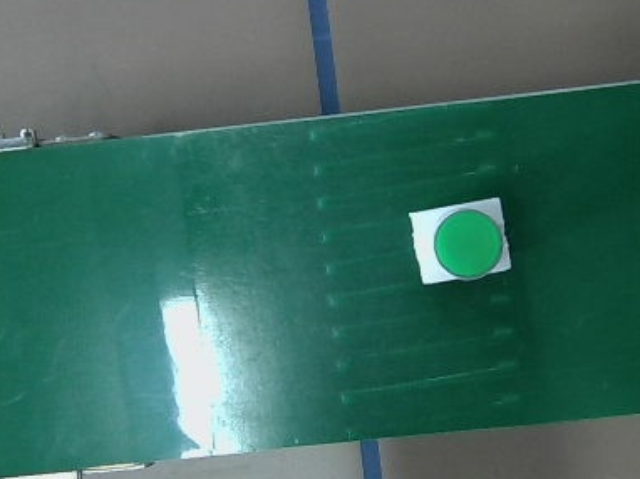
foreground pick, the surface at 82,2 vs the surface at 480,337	The surface at 480,337
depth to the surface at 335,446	421mm
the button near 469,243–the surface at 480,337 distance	50mm
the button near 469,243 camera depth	325mm
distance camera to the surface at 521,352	347mm
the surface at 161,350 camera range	360mm
